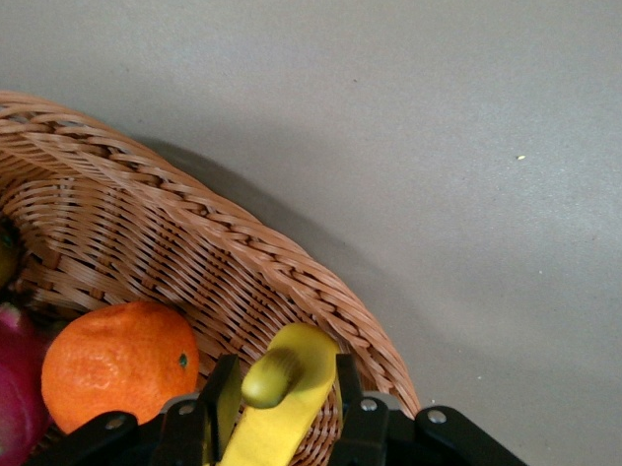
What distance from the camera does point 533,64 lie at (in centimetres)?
19.7

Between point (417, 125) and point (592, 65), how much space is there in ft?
0.30

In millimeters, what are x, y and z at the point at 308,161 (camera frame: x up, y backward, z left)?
(42, -221, 2)

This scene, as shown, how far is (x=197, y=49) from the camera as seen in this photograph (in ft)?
0.71

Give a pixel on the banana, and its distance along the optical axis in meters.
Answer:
(281, 396), 0.130 meters

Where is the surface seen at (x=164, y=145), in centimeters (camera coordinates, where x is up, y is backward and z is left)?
(5.3, -22.9, 8.8)

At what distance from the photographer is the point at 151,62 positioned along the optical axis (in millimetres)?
221

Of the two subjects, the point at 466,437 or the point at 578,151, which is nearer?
the point at 466,437

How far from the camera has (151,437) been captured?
108mm

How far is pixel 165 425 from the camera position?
0.356ft

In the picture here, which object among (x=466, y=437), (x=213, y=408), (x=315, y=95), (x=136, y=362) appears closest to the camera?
(x=466, y=437)

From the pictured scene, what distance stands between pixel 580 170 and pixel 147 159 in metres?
0.22

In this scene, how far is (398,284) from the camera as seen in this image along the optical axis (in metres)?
0.23

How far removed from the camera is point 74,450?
0.10 meters

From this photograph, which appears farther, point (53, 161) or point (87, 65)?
point (87, 65)

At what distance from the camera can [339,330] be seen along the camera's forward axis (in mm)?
168

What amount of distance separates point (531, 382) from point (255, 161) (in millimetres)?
215

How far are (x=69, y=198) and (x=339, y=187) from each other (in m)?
0.16
